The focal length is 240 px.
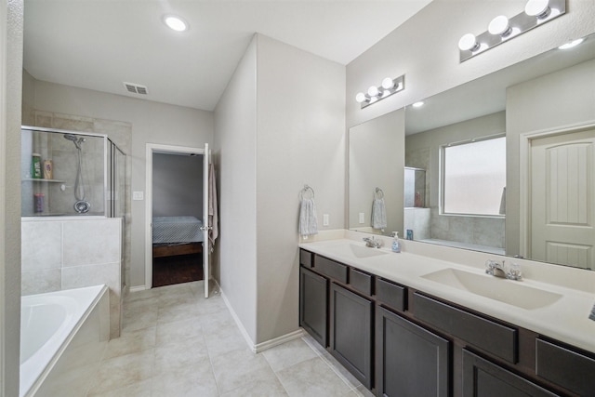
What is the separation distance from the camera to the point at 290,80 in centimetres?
220

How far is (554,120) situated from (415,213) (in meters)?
0.93

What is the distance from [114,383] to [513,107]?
316 cm

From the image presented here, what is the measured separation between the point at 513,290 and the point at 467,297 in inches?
15.5

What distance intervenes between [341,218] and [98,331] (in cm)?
235

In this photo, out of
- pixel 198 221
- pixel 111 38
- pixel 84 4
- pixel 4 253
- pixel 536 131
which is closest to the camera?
pixel 4 253

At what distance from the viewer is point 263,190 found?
206cm

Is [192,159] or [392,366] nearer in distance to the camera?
[392,366]

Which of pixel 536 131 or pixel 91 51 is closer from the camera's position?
pixel 536 131

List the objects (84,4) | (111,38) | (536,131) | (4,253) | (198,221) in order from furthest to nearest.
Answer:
(198,221), (111,38), (84,4), (536,131), (4,253)

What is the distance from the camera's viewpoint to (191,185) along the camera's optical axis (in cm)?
695

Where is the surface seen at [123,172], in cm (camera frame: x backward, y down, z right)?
(-326, -35, -237)

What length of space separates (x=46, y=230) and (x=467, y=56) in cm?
347

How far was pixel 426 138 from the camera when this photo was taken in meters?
1.85

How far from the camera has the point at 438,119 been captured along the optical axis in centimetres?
176

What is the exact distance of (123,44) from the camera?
2197 mm

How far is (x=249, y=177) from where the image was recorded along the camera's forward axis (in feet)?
7.12

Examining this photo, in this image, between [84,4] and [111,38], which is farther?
[111,38]

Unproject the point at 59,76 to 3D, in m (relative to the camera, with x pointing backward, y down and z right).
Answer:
(-2.77, -1.41, -2.75)

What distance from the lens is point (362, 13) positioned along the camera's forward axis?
6.00ft

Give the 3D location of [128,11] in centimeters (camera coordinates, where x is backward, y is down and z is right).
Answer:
(-182, -142, -128)

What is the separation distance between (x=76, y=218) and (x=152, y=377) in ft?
4.97

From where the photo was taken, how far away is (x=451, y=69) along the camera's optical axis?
5.37ft
